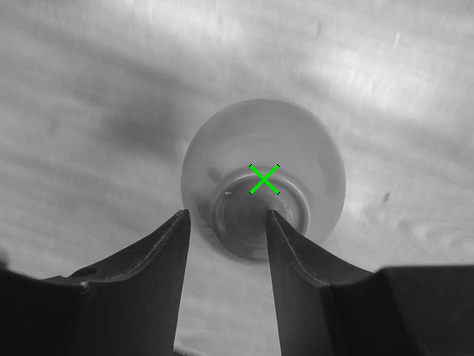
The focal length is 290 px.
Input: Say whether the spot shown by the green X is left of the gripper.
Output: Nope.
